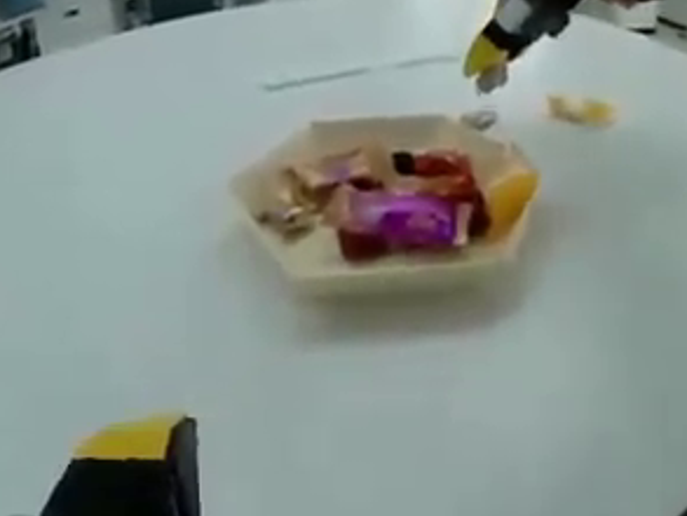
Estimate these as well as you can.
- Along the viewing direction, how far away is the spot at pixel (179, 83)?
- approx. 61.4 centimeters
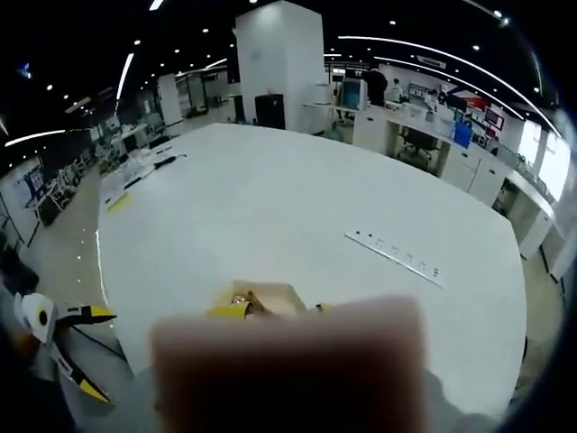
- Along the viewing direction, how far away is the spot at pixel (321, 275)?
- approx. 36.7 centimeters
